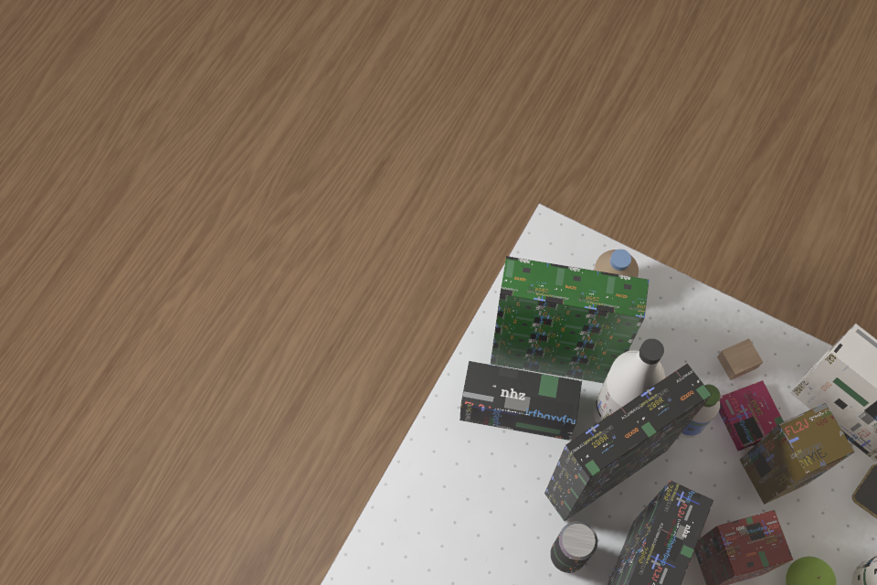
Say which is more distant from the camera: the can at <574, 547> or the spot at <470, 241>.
The spot at <470, 241> is deeper.
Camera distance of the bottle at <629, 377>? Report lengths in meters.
About 1.51m.
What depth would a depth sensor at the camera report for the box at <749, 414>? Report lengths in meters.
The box at <749, 414> sits about 1.69m away.
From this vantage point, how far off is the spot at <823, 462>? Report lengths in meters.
The camera is 1.48m from the spot at <823, 462>.
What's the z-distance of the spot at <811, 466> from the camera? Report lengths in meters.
Close to 1.48m.
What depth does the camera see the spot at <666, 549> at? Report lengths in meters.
Close to 1.36m.
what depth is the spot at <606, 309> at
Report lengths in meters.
The spot at <606, 309> sits about 1.46m away.
